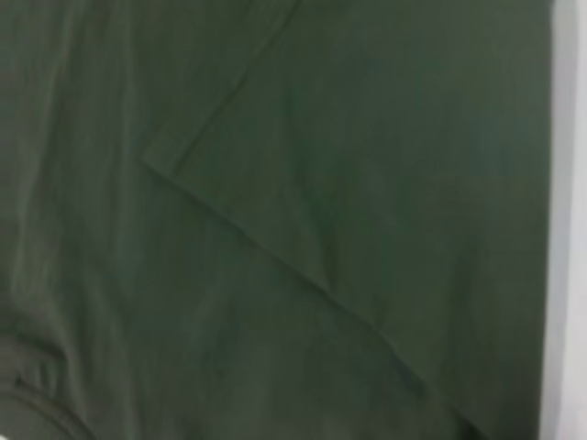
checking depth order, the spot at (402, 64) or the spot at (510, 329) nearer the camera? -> the spot at (510, 329)
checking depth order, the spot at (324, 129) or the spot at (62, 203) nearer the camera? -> the spot at (324, 129)
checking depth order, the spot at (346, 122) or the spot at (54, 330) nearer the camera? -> the spot at (346, 122)
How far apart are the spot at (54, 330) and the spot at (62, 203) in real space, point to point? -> about 65 millimetres
